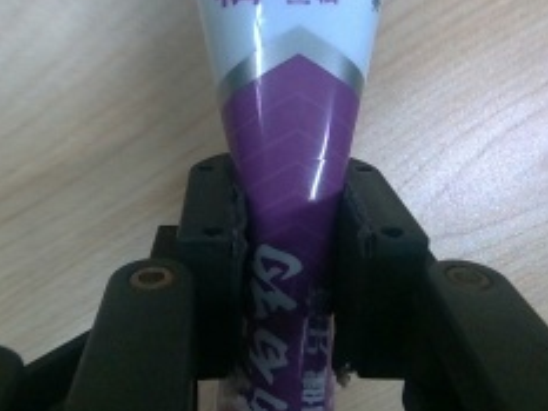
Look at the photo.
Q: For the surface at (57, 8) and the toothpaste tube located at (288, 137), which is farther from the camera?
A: The surface at (57, 8).
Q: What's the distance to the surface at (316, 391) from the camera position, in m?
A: 0.093 m.
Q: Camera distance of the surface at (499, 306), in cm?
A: 7.1 cm.
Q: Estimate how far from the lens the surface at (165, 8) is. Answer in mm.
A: 123 mm.
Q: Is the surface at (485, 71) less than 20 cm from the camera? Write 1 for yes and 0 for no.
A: 1
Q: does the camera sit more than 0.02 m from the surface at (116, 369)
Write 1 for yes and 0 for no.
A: 1
